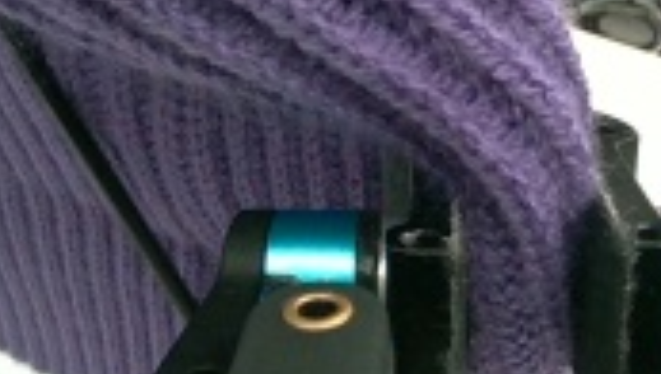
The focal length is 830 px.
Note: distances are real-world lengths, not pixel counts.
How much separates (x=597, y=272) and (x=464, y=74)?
0.026m

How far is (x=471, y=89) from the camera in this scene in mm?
82

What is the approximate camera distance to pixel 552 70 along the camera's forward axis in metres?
0.085

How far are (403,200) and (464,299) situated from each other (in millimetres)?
12

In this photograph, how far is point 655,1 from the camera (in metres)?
1.659

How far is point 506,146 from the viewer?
8.4 centimetres

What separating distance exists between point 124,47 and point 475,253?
0.042 meters

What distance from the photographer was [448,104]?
0.268ft

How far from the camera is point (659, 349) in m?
0.082

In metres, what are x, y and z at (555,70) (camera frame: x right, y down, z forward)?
(0.024, -0.012, 0.085)

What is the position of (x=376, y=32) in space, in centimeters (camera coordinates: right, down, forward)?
(0.5, -1.5, 8.0)

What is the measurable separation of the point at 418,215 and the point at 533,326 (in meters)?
0.019

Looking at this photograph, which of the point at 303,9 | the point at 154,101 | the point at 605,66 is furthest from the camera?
the point at 605,66

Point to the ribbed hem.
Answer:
(521, 322)

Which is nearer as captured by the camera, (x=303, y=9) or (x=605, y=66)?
(x=303, y=9)

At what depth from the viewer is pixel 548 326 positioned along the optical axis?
93 millimetres

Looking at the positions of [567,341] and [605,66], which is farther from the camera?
[605,66]

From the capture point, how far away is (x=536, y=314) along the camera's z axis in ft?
0.300
